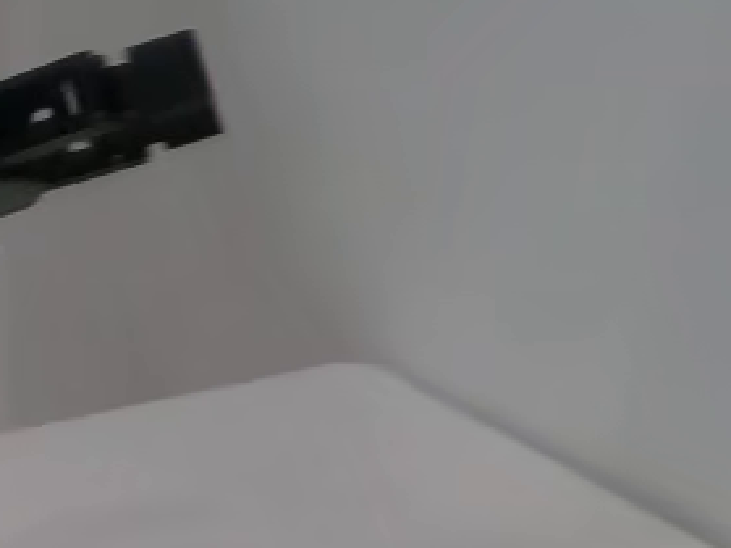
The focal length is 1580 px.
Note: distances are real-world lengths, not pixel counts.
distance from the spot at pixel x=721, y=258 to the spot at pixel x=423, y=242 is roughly 193 millimetres
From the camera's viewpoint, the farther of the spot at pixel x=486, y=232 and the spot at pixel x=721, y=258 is the spot at pixel x=486, y=232.
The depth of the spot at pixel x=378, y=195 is 822 millimetres.
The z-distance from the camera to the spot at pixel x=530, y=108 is 713 millimetres.
